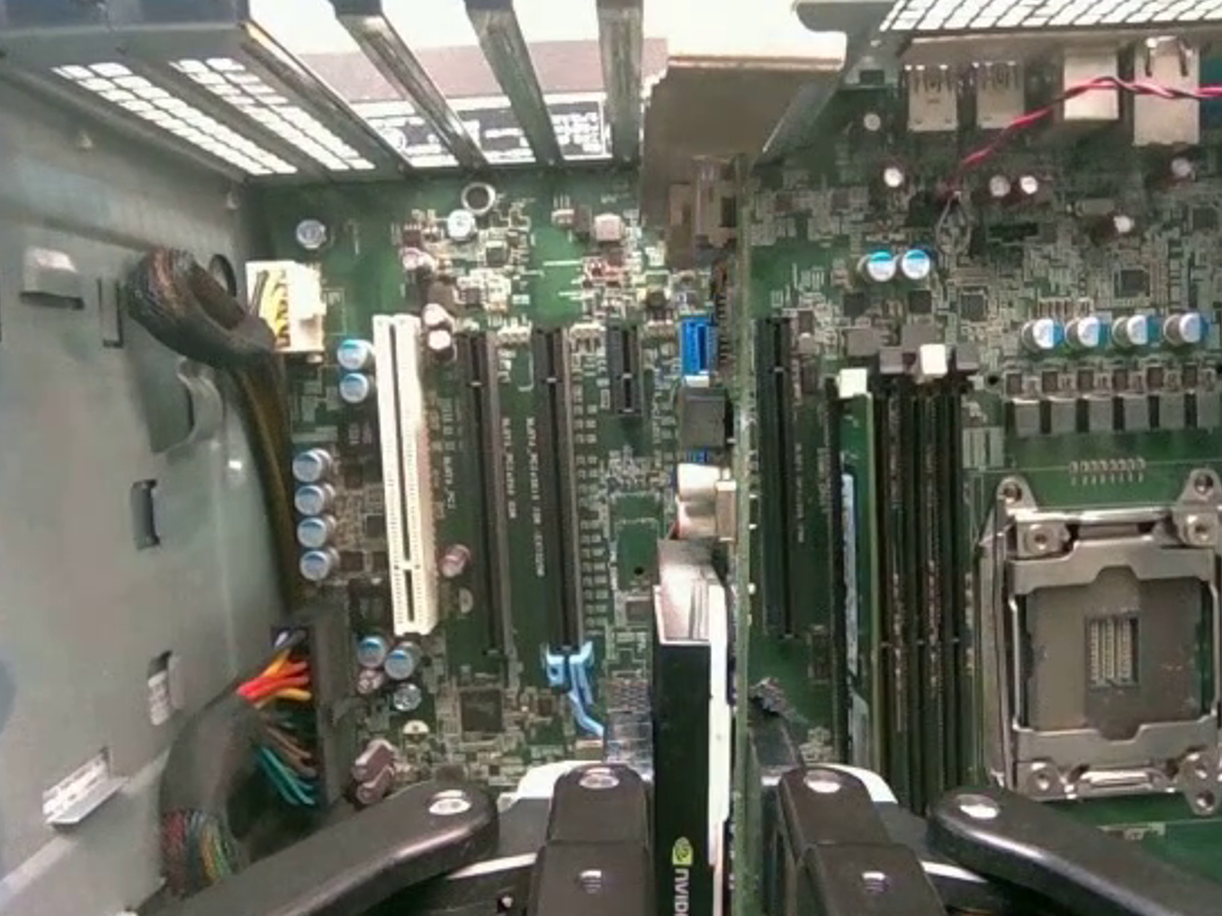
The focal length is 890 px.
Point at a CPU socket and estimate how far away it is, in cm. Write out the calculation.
Location: (1108, 604)
Edge pixels: (1108, 508), (1112, 794)
Span in the image = √((1112 - 1108)² + (794 - 508)²) = 286 px
Actual span ≈ 8.3 cm
Distance from the camera = focal length · actual span / span in the image = 890 · 8.3 / 286 = 25.8 cm
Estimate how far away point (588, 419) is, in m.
0.249
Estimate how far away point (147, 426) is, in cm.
19.2
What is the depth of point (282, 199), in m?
0.243
